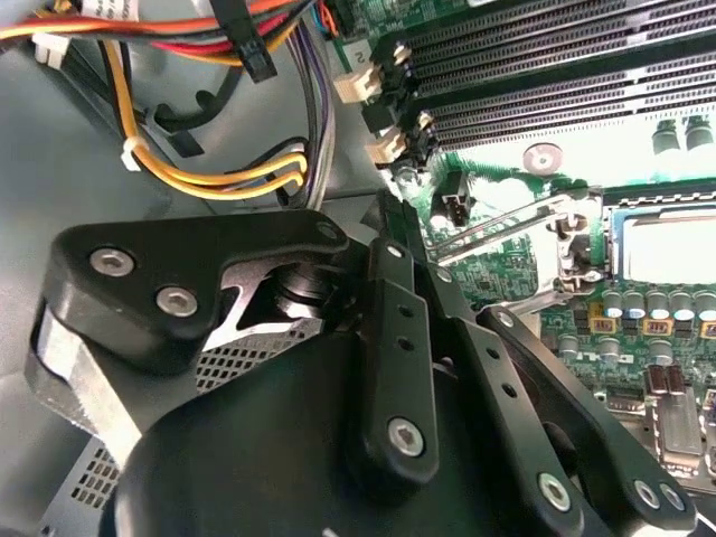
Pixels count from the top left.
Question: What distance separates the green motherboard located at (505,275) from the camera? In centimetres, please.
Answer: Around 18 centimetres.

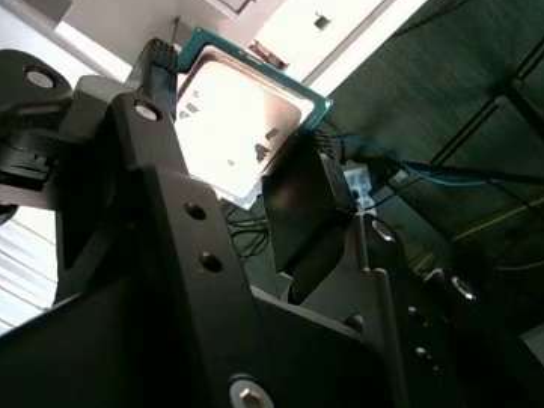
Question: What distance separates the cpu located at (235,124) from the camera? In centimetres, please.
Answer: Around 15 centimetres.

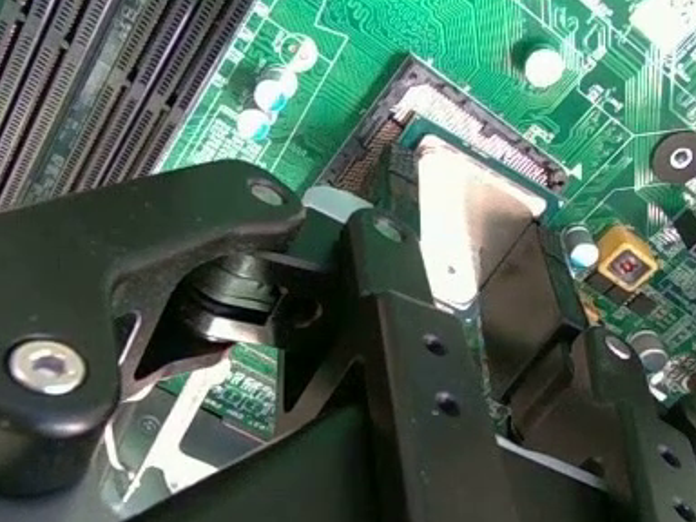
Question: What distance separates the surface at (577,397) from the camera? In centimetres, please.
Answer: Around 11 centimetres.

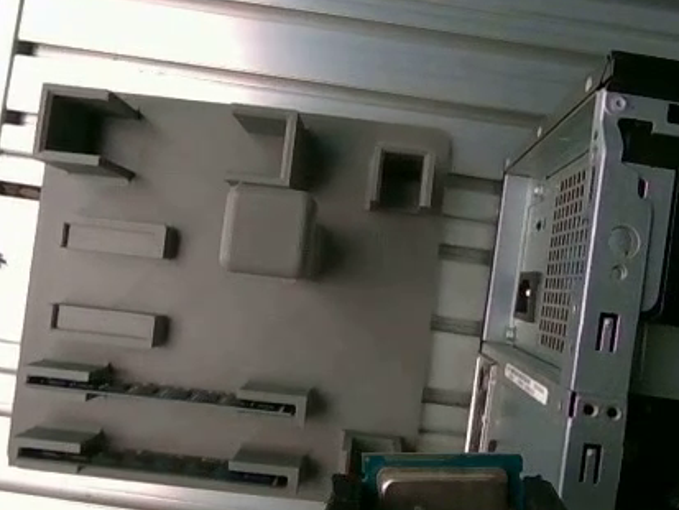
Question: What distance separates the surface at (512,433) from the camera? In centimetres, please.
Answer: Around 25 centimetres.

